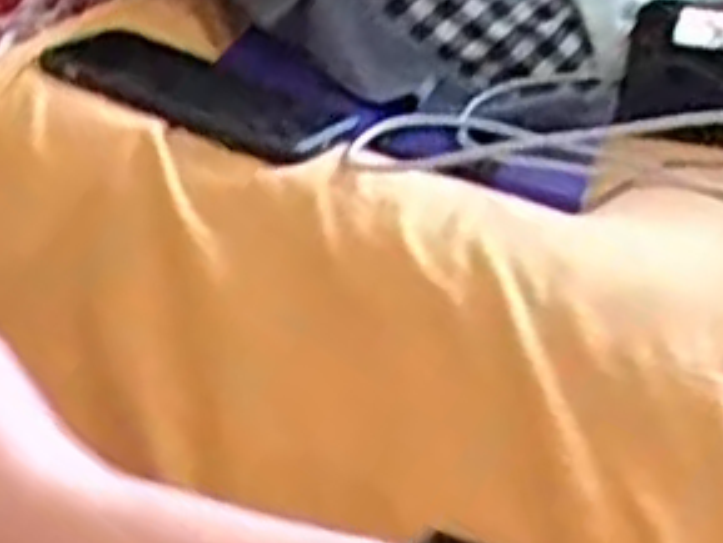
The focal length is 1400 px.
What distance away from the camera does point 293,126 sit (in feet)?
2.42

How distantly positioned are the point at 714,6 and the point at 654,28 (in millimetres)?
33

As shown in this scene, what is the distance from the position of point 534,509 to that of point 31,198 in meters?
0.26

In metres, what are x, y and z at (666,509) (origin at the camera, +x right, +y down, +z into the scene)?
(0.113, 0.089, 0.534)

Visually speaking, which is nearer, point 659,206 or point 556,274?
point 556,274

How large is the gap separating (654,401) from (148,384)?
0.692ft

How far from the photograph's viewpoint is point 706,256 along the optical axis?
65.7 centimetres

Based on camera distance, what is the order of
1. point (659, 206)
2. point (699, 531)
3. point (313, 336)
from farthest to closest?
point (659, 206), point (313, 336), point (699, 531)

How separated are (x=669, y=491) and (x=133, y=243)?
0.805 feet

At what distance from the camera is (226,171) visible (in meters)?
0.63

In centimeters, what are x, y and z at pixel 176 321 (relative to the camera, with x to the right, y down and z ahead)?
(-8.0, 2.2, 59.8)

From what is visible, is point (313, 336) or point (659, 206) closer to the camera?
point (313, 336)

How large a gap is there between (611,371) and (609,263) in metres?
0.06

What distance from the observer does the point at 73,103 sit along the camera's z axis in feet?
2.11

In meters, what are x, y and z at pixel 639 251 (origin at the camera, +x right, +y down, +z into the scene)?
(0.121, -0.009, 0.631)

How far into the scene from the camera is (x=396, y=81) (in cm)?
75.7

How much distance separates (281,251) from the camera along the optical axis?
1.947ft

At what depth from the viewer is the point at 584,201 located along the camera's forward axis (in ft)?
2.18

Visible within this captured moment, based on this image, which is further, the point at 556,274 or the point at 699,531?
the point at 556,274

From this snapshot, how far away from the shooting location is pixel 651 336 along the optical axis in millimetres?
581

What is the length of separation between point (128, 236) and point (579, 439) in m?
0.21

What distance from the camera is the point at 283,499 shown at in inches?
23.64

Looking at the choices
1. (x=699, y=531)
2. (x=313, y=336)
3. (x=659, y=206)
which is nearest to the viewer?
(x=699, y=531)
